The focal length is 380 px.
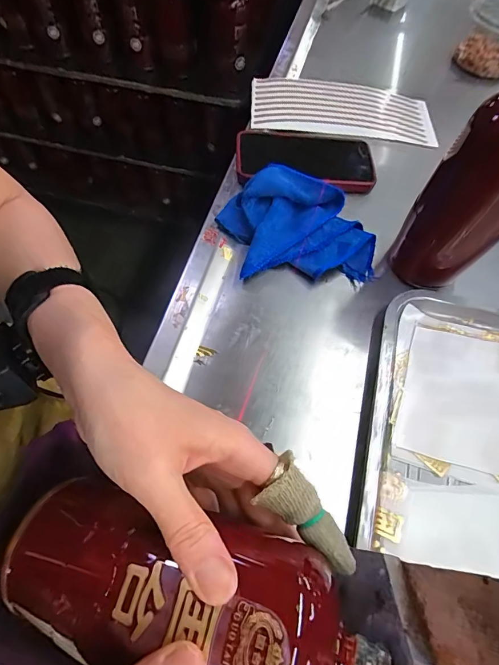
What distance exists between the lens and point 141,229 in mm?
1280

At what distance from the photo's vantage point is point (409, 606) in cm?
17.5

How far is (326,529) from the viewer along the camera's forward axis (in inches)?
7.47

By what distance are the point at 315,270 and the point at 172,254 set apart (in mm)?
983

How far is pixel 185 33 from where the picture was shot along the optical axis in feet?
2.626

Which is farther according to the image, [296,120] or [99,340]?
[296,120]

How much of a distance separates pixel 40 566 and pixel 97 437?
3.60 inches

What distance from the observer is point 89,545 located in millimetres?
191

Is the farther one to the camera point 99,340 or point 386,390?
point 386,390

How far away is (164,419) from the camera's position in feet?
0.580

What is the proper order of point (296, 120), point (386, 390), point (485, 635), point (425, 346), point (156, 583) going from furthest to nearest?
point (296, 120) → point (425, 346) → point (386, 390) → point (156, 583) → point (485, 635)

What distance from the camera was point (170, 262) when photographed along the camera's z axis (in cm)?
131.5

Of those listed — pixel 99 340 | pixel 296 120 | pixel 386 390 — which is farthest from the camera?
pixel 296 120

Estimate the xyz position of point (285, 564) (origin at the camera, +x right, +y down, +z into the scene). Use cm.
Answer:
(1.7, 11.1, 17.4)

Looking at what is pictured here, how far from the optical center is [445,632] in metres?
0.152

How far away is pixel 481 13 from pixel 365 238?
50.6 cm

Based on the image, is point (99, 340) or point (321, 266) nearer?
point (99, 340)

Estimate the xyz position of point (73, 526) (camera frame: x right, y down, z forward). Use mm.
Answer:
(-99, 110, 202)

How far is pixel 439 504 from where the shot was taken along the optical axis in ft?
0.980

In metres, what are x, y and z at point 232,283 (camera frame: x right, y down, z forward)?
(-0.019, -0.048, 0.386)

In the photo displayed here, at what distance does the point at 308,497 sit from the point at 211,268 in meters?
0.260

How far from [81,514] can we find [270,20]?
3.442 ft

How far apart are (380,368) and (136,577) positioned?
0.254m
